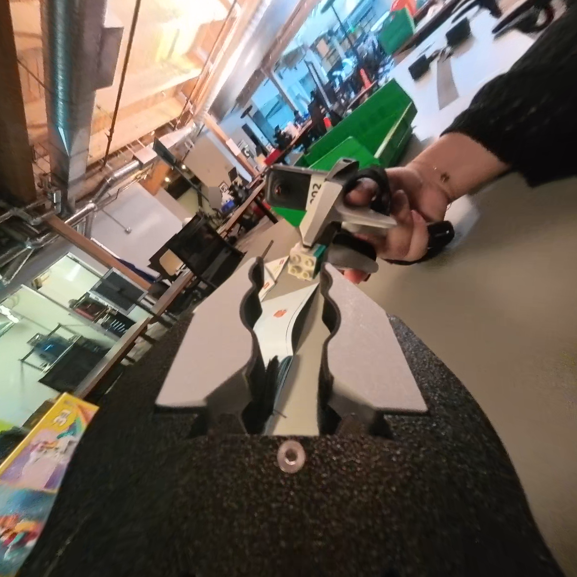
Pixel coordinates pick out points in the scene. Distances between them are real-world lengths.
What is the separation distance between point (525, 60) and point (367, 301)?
28.9cm

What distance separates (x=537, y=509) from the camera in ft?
0.34

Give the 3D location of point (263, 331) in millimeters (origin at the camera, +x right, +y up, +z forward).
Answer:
(-35, -60, 339)

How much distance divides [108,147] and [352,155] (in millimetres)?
5562

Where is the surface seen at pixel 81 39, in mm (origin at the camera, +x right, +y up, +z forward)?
(-1790, 2149, 2092)

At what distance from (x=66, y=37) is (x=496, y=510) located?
351.6cm

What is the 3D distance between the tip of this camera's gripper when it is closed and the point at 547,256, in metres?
0.18

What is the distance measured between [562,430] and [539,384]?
0.88 inches

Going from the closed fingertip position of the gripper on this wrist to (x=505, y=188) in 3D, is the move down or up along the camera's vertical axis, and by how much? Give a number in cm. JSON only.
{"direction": "up", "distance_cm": 8.0}

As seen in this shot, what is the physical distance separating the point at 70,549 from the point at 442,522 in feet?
0.20

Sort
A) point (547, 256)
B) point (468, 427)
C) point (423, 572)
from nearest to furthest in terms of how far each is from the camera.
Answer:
point (423, 572) → point (468, 427) → point (547, 256)

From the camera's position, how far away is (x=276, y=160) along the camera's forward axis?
4.43 meters

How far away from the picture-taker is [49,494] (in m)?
0.33

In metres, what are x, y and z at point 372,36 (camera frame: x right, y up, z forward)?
(1.442, 4.315, 4.141)

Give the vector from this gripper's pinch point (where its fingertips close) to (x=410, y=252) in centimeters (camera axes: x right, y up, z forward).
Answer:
(10.7, 1.7, 6.2)

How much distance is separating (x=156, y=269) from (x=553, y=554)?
2800 mm

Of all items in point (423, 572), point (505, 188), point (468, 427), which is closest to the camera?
point (423, 572)

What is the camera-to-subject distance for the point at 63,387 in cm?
242.0

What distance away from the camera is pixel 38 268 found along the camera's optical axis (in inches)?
178.96

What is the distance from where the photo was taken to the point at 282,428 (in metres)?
0.23

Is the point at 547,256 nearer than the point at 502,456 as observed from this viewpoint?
No

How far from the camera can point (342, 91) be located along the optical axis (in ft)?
14.57

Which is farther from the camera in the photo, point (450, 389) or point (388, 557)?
point (450, 389)

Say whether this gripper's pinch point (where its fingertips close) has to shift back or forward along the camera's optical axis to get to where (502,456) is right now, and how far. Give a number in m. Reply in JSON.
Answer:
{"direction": "back", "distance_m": 0.099}

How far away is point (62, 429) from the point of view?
1.164 ft

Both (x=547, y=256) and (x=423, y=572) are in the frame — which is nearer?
(x=423, y=572)

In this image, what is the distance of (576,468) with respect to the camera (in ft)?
0.34
